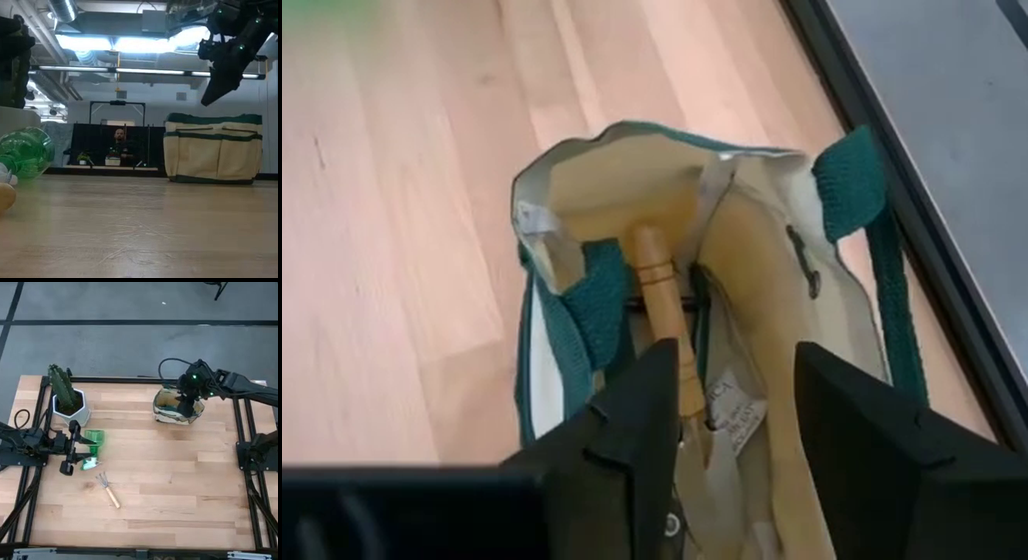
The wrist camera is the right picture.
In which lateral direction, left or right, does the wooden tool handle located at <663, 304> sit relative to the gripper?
left
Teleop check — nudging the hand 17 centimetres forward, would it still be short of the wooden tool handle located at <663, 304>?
No
